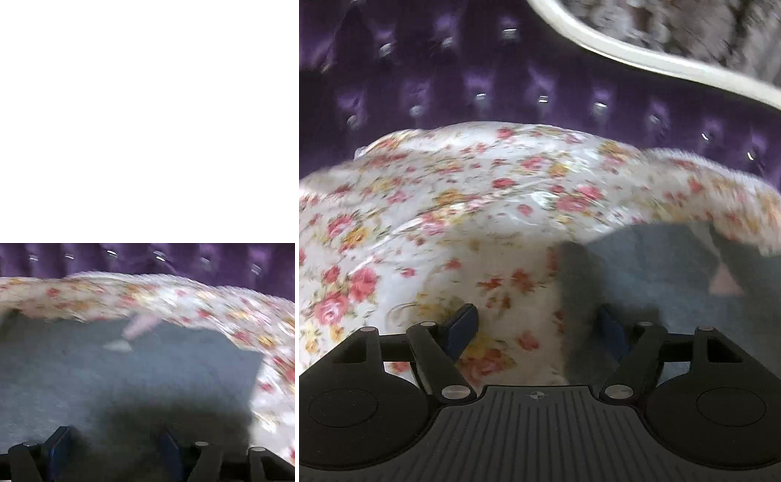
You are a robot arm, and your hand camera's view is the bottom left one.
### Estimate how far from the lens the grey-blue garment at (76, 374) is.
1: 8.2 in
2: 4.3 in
1

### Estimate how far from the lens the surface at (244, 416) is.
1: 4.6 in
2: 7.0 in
2

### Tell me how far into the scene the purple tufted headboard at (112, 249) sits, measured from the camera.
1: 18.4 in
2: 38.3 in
1

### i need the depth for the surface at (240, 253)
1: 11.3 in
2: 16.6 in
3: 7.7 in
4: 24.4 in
2

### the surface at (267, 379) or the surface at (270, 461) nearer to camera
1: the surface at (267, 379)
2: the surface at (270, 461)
2

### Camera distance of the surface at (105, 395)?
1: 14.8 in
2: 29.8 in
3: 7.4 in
3

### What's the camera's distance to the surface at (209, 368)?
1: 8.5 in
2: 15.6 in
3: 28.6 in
1

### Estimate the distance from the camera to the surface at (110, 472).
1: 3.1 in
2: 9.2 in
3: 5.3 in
3

